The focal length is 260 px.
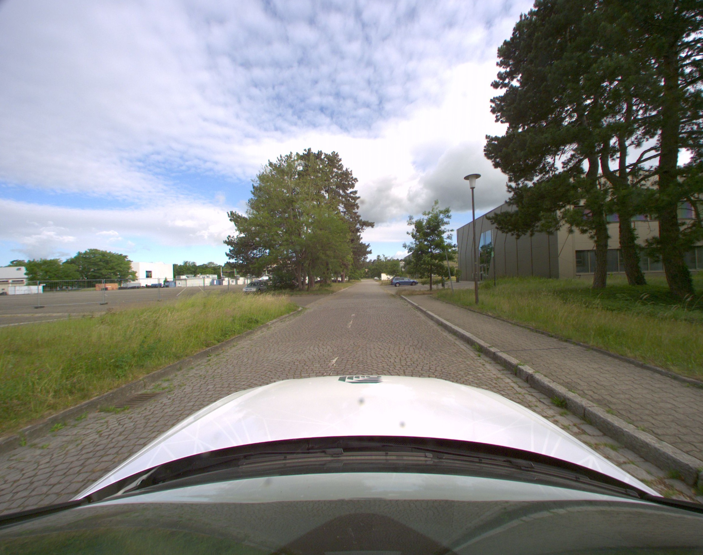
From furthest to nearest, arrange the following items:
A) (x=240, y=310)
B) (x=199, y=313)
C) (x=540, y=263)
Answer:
(x=540, y=263) → (x=240, y=310) → (x=199, y=313)

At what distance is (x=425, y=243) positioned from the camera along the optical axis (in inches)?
857

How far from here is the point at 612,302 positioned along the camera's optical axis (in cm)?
941

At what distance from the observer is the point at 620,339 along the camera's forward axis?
15.5 ft

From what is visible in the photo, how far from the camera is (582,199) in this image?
9627 millimetres

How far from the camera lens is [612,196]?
9.57 m

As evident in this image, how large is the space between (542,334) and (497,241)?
3390 centimetres

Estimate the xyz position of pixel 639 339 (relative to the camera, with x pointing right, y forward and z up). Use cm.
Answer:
(485, 451, -109)

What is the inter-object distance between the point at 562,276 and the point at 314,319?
24.6 meters

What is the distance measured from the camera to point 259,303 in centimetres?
1019

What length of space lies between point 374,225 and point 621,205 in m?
31.4

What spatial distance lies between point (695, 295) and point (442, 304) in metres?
10.7

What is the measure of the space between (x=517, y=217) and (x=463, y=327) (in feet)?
29.2

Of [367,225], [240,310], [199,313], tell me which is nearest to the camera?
[199,313]

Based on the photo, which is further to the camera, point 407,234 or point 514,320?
point 407,234

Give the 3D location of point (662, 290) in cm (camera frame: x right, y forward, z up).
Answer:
(1420, 1220, -67)

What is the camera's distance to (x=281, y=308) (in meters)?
11.9

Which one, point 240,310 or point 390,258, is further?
point 390,258

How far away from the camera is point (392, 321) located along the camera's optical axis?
29.9 ft

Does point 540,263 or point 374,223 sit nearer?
point 540,263

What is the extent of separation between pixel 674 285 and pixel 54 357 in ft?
68.8

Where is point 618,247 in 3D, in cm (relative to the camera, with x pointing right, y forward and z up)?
(1483, 1489, 157)

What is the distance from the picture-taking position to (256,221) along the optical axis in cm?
2349
